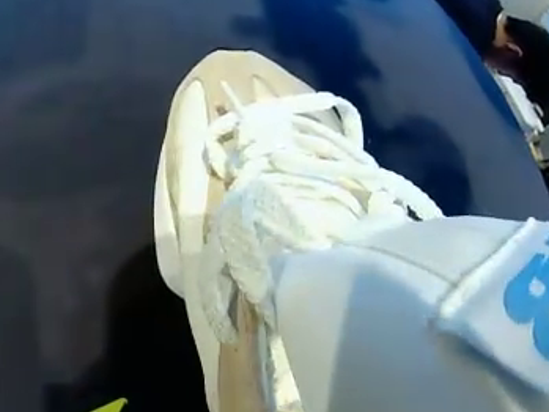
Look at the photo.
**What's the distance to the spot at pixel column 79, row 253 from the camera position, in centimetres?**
The camera is 15.0 centimetres from the spot at pixel column 79, row 253.

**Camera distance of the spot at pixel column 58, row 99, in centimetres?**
Roughly 18.4 centimetres from the viewpoint.

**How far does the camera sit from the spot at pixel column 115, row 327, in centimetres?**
Estimated at 14.1 centimetres.

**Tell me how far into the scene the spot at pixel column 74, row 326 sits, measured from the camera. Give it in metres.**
The camera is 0.135 metres from the spot at pixel column 74, row 326.

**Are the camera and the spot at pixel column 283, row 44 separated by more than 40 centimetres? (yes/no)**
No

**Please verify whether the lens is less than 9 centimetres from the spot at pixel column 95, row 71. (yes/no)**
No

